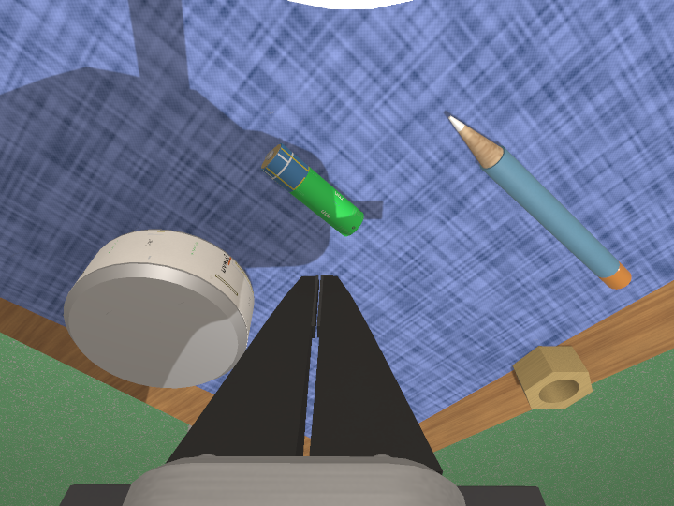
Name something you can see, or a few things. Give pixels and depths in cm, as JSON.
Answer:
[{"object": "nut", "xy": [551, 369], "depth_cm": 24.8}, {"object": "can", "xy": [161, 309], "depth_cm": 18.5}, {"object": "battery", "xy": [312, 190], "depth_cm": 17.6}, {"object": "marker", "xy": [544, 207], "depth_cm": 18.7}]

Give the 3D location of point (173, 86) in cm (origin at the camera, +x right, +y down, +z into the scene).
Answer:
(-6.4, -6.6, 16.2)

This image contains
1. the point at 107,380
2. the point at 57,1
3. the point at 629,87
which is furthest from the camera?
the point at 107,380

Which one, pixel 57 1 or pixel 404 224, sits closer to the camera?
pixel 57 1

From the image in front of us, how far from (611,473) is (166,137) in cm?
277.4

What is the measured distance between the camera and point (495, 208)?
0.659 ft

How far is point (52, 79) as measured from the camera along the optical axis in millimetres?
159

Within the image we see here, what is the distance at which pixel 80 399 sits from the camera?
1.619 meters

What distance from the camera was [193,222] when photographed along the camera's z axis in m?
0.199

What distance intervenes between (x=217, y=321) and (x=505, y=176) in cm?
14.4

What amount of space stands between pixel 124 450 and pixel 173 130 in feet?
6.951

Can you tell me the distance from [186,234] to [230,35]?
9.1 centimetres

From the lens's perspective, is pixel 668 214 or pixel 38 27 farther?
pixel 668 214

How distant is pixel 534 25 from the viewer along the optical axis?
15.4cm

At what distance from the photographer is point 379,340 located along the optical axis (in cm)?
25.5

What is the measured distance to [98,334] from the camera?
0.193 metres

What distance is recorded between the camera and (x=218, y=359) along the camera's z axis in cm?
20.7

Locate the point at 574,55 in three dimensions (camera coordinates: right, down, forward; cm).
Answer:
(9.3, -7.7, 16.1)
